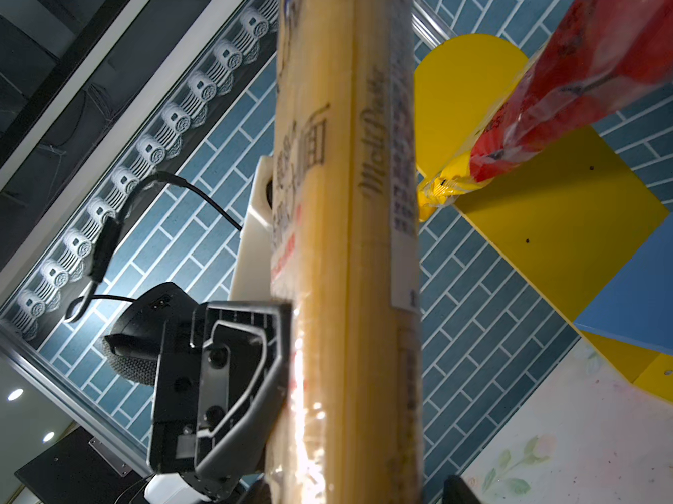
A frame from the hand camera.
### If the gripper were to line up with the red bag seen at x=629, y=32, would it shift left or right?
right

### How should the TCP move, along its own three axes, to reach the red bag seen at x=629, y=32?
80 mm to the right, 107 mm up, 55 mm forward

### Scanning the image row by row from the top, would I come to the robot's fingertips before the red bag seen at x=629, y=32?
nope

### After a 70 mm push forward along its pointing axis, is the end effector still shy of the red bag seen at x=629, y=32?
nope

